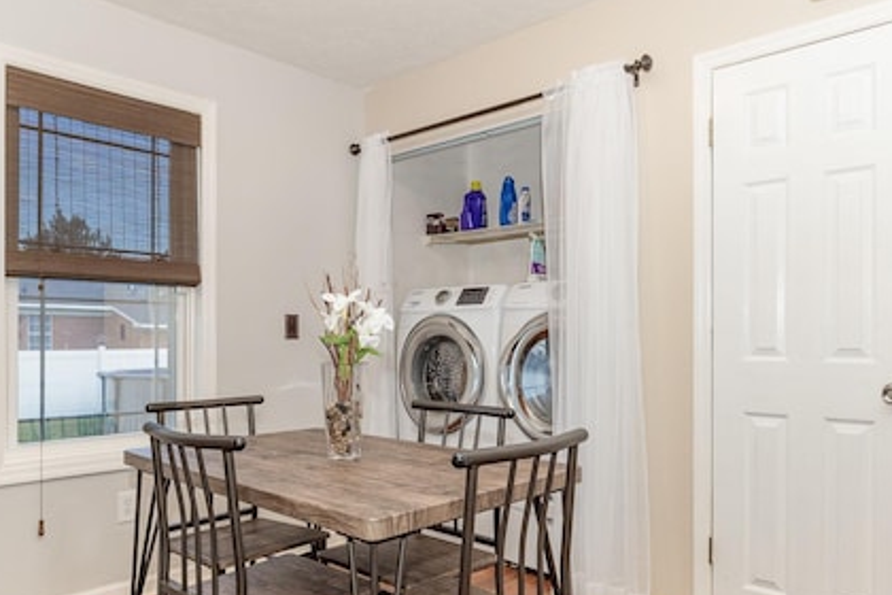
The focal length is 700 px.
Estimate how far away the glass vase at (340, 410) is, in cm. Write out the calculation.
Edges: (341, 365), (344, 460)
Real size ≈ 28.4 cm
Size in pixels = √((344 - 341)² + (460 - 365)²) = 95 px
Depth = focal length · real size / size in pixels = 700 · 28.4 / 95 = 209.3 cm
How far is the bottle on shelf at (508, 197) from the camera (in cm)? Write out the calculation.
Edges: (510, 175), (507, 226)
Real size ≈ 27.9 cm
Size in pixels = √((510 - 507)² + (226 - 175)²) = 51 px
Depth = focal length · real size / size in pixels = 700 · 27.9 / 51 = 382.9 cm
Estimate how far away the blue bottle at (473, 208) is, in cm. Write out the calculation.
Edges: (474, 180), (474, 230)
Real size ≈ 28.3 cm
Size in pixels = 230 - 180 = 50 px
Depth = focal length · real size / size in pixels = 700 · 28.3 / 50 = 396.2 cm
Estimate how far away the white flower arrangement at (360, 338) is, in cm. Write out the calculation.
Edges: (331, 278), (339, 397)
Real size ≈ 35.9 cm
Size in pixels = √((339 - 331)² + (397 - 278)²) = 119 px
Depth = focal length · real size / size in pixels = 700 · 35.9 / 119 = 211.2 cm
